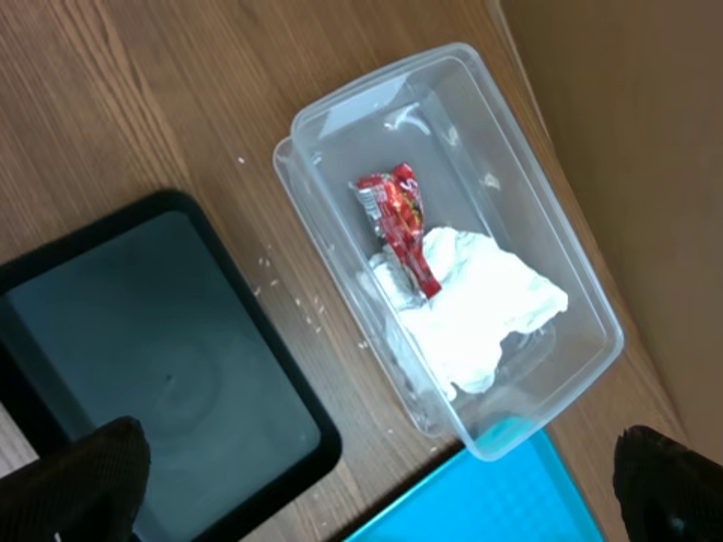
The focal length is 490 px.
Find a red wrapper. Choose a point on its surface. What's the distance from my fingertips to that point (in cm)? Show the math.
Where the fingertips would meet: pixel (380, 446), depth ≈ 9.5 cm
Red wrapper: pixel (390, 197), depth ≈ 46.6 cm
Forward = object depth − fingertip depth = 46.6 − 9.5 = 37.1 cm
Right of the fingertips ≈ 0.7 cm
Down from the fingertips ≈ -10.5 cm
Distance = √(forward² + right² + down²) = √(37.1² + 0.7² + (-10.5)²) = 38.6 cm
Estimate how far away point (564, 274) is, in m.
0.47
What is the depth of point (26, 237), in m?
0.39
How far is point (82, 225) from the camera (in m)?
0.40
